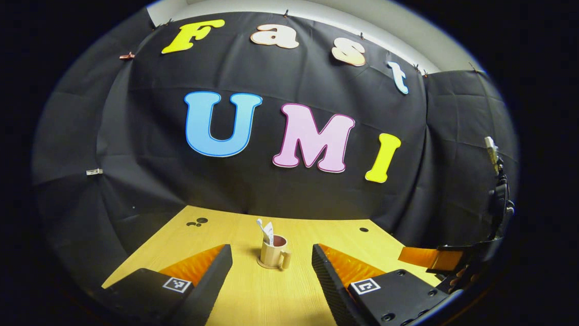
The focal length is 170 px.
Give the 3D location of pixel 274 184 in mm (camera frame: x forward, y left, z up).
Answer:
(738, 66, -110)

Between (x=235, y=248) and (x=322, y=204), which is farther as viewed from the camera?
(x=322, y=204)

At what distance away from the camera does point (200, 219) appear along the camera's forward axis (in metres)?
0.605

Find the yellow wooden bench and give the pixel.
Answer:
[274, 309]

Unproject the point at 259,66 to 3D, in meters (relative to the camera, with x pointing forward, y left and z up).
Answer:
(0.618, 0.124, 0.507)

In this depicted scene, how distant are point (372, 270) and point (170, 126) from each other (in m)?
0.802

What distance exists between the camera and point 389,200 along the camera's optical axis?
35.35 inches

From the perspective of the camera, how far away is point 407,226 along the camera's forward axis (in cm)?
83.1

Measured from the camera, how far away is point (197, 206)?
0.702m

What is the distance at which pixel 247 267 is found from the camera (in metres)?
0.387

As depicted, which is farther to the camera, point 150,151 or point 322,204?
point 322,204

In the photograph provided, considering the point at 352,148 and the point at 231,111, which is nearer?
the point at 231,111

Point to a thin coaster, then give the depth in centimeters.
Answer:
(261, 264), 41.7 centimeters

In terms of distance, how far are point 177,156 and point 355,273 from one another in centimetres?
75.6

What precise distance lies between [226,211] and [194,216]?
0.579 feet

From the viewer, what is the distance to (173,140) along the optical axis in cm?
58.0

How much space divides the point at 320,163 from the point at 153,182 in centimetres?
79.5

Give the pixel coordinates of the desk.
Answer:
[254,304]

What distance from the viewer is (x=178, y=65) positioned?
51.8 cm

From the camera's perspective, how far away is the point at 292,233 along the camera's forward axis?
66.7cm
